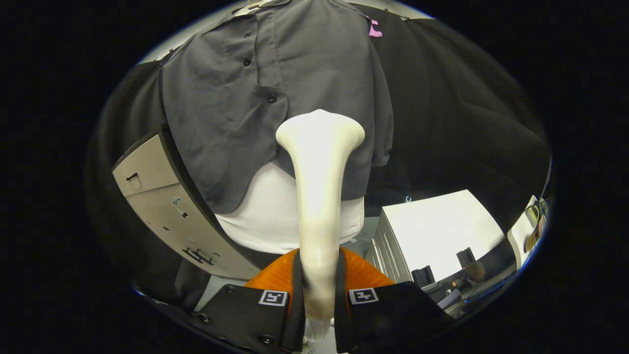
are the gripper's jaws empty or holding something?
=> holding something
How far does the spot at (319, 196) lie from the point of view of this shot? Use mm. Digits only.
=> 124
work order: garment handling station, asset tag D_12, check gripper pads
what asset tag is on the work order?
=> D_12
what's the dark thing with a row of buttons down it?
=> it's a dark grey button-up shirt.
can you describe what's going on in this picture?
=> a gripper with orange pads is holding a pale, flared-ended object up in front of a dark button-up garment. something white sits below the garment, with black fabric around it. there are also pale, boxy furnishings off to both sides.
